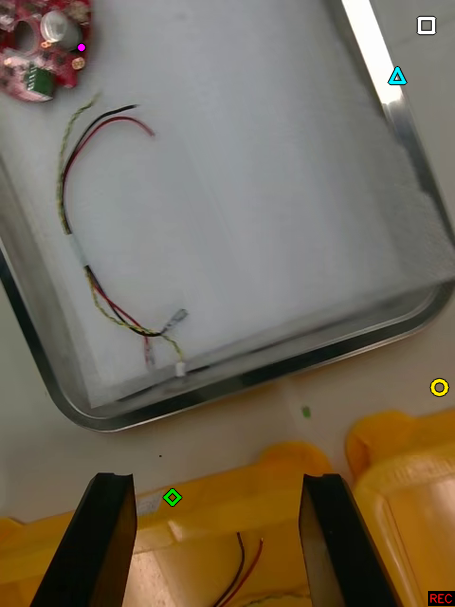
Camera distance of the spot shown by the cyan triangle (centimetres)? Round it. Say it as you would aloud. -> twenty-one centimetres
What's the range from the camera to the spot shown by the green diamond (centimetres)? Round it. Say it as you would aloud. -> twenty-four centimetres
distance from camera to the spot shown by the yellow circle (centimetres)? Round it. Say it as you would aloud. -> twenty-three centimetres
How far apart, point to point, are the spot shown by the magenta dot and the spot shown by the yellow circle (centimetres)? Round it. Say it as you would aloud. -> thirty-one centimetres
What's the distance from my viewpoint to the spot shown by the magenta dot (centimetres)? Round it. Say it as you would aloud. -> twenty-four centimetres
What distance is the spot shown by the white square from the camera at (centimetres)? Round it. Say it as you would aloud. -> twenty-one centimetres
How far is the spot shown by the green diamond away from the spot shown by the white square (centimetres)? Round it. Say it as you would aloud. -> thirty-two centimetres
